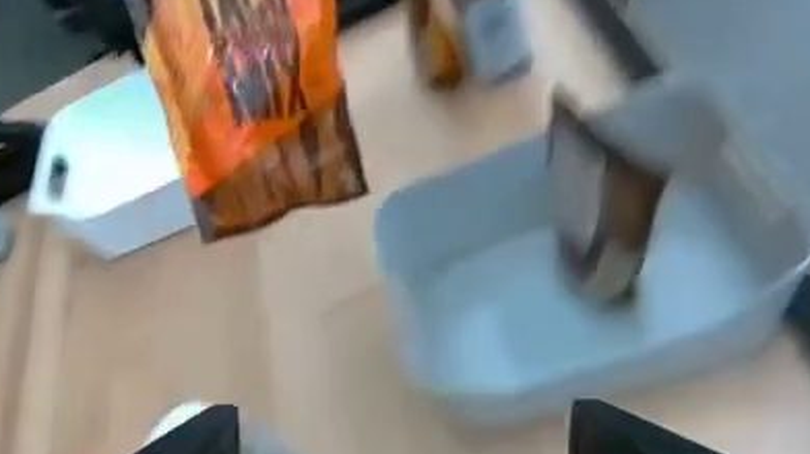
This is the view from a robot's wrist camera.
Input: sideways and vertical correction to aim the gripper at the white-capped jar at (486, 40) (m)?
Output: 0.099 m to the right, 0.075 m up
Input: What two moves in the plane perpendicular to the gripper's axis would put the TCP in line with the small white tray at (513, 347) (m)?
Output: 0.096 m to the right, 0.103 m down
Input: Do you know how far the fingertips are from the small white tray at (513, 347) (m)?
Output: 0.310 m
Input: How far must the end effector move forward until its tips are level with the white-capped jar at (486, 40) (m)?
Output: 0.430 m
